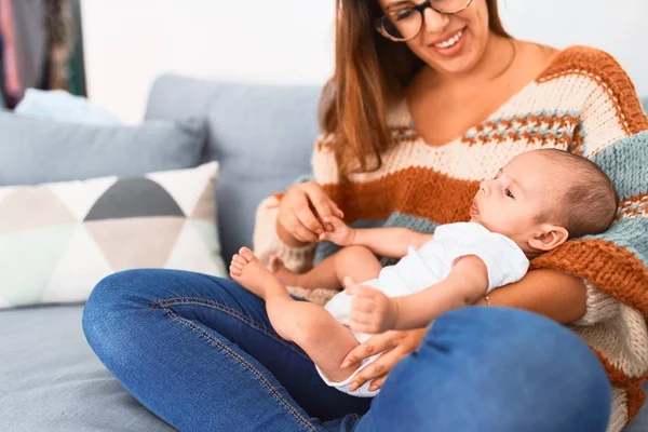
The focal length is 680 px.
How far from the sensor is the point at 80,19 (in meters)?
2.81

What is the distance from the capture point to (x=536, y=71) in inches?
52.2

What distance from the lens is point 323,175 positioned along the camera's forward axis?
1541 millimetres

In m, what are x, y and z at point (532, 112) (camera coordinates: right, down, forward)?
(0.39, -0.19, 1.26)

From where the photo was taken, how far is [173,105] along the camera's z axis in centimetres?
205

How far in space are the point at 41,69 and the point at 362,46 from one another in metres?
1.93

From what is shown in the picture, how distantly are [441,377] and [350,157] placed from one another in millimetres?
794

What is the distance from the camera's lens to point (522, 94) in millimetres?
1302

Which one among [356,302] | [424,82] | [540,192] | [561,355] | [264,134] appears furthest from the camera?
[264,134]

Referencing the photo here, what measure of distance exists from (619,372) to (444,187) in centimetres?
47

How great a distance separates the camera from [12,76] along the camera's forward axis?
2.83 metres

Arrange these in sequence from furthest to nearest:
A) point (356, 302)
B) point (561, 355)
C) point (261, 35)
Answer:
point (261, 35), point (356, 302), point (561, 355)

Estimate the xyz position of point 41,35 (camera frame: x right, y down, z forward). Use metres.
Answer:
(-1.18, -0.75, 2.85)

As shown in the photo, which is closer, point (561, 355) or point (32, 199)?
point (561, 355)

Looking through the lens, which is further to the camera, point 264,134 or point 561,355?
point 264,134

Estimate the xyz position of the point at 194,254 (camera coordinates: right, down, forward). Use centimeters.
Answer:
(-32, 9, 168)

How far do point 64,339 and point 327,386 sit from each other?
593 millimetres

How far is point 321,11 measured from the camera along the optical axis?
2.05m

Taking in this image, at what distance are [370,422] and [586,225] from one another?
47cm

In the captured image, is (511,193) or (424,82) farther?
(424,82)

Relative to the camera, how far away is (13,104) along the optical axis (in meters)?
2.90

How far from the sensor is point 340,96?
150 cm

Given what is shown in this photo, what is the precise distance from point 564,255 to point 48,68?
2.56m
